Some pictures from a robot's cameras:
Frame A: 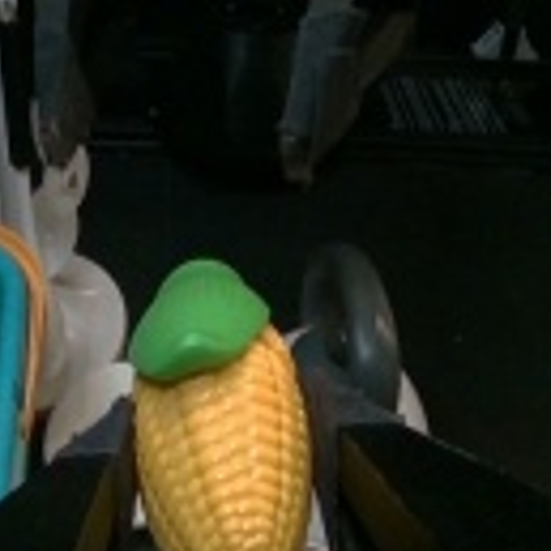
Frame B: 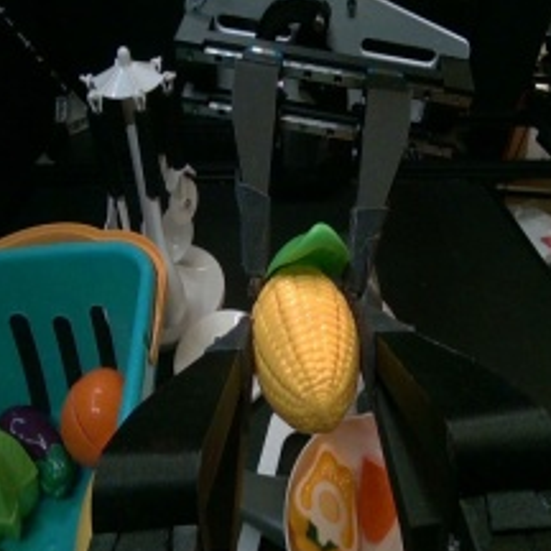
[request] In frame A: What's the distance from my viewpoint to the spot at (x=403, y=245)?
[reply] 63.0 centimeters.
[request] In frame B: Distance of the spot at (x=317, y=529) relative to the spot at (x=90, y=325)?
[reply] 24.5 centimeters.
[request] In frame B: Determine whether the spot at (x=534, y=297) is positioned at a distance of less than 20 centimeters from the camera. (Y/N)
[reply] N.
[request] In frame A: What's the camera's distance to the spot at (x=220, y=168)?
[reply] 67.8 centimeters.
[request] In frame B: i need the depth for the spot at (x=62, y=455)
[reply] 35.0 centimeters.
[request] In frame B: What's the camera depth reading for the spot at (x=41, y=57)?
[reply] 77.7 centimeters.
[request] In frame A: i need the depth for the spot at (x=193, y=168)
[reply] 67.9 centimeters.
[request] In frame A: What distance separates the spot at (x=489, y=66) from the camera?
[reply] 88.1 centimeters.
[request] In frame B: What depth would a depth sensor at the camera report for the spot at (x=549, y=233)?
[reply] 81.0 centimeters.
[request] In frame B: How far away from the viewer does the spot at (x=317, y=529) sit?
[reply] 25.5 centimeters.
